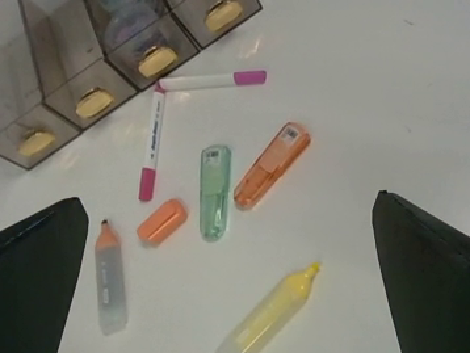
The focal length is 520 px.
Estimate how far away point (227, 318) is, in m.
0.404
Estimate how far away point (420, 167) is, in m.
0.396
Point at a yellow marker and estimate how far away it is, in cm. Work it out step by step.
Position in the image: (277, 307)
Edges: (258, 304), (281, 327)
Apparent span = √((281 − 258)² + (327 − 304)²) = 33 px
Real span ≈ 2.4 cm
Distance = focal length × real span ÷ apparent span = 520 × 2.4 ÷ 33 = 37.8 cm
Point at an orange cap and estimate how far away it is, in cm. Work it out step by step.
Position in the image: (170, 215)
Edges: (142, 241), (182, 205)
Apparent span = √((182 − 142)² + (241 − 205)²) = 54 px
Real span ≈ 4.7 cm
Distance = focal length × real span ÷ apparent span = 520 × 4.7 ÷ 54 = 45.3 cm
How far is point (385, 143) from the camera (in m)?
0.416
